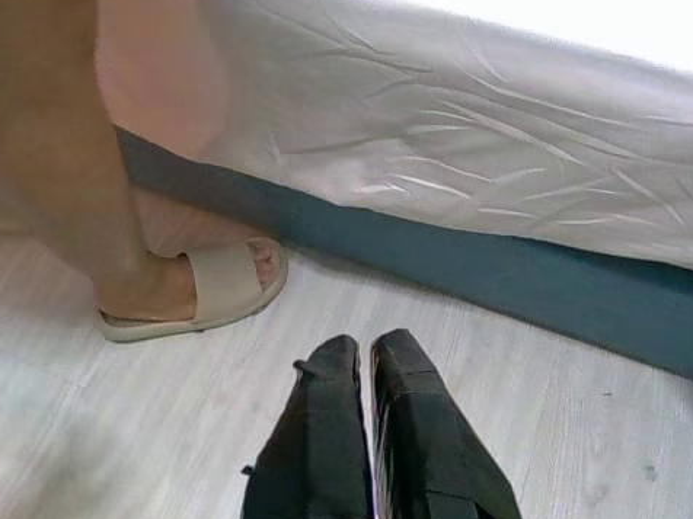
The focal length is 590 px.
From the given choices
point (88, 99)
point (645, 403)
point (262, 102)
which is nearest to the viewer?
point (88, 99)

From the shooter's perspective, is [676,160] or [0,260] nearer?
[676,160]

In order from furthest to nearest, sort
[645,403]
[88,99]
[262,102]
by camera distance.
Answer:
[645,403] → [262,102] → [88,99]

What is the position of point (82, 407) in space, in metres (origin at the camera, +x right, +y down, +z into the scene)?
(-0.314, 0.176, 0.677)

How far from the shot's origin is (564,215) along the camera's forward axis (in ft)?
1.77

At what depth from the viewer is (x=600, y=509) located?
0.66m

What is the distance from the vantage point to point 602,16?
0.42m

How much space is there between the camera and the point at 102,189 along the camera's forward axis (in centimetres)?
48.4

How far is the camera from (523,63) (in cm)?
44.1

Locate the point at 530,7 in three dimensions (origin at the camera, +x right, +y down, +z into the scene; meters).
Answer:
(0.126, -0.173, 0.428)

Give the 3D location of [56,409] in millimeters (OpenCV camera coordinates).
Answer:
(-345, 178, 675)

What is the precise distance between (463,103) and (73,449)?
55.5 centimetres

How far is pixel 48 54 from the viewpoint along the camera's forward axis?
36.8 cm

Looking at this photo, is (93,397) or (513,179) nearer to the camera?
(513,179)

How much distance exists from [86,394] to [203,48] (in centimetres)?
42.5

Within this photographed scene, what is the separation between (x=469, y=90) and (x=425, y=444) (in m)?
0.43

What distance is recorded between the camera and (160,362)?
71.1 cm

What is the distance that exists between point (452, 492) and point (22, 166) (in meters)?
0.45

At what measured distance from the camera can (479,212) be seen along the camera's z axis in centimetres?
56.9

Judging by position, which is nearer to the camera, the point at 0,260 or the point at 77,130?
the point at 77,130

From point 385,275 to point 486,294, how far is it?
0.13 meters

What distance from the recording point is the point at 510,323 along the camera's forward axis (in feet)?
2.50

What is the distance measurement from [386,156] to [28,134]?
11.68 inches
